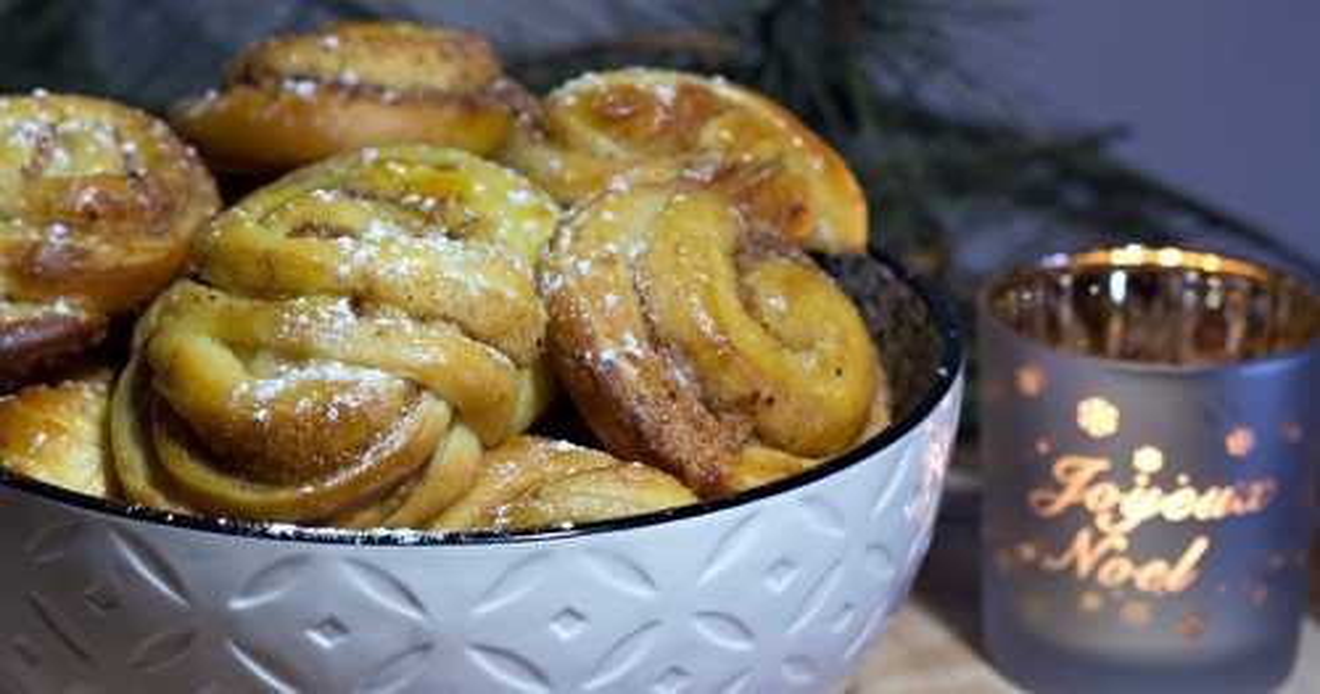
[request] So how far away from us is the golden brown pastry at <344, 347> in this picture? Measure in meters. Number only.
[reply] 0.510
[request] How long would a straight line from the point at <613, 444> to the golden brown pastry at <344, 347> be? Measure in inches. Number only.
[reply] 2.3
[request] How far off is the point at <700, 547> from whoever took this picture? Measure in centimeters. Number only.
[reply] 50.5
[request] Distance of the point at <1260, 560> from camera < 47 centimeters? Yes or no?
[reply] no
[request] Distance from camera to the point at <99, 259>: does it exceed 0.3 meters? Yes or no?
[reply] yes
